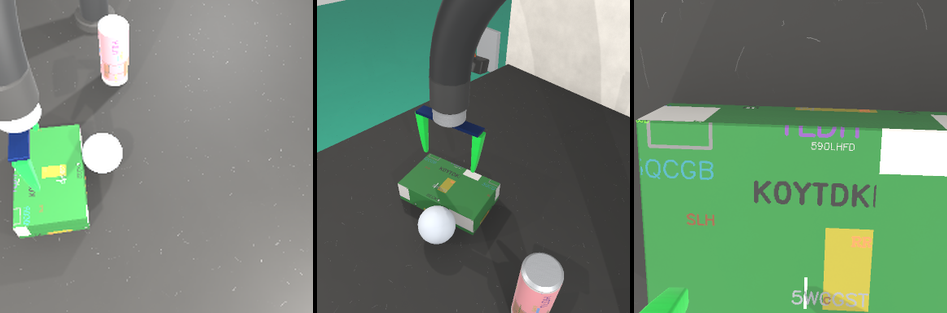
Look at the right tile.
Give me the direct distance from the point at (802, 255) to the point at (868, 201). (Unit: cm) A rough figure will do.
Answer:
4
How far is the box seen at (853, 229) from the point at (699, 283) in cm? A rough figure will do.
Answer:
7
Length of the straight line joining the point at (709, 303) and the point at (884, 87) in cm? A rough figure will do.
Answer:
12
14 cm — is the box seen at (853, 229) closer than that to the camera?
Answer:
No
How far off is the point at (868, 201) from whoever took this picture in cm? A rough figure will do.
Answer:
21
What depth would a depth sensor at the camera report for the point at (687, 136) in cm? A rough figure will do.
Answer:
20
